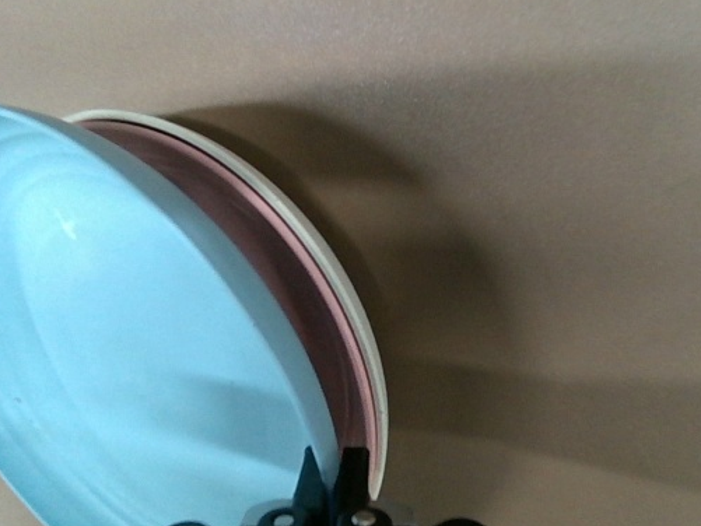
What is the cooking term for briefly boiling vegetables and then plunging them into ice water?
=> Blanching
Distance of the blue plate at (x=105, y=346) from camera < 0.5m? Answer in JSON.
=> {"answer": true}
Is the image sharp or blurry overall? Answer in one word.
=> Blurry
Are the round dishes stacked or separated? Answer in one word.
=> Stacked
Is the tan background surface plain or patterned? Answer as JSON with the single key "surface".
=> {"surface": "plain"}
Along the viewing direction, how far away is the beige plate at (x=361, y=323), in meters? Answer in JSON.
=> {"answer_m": 0.156}
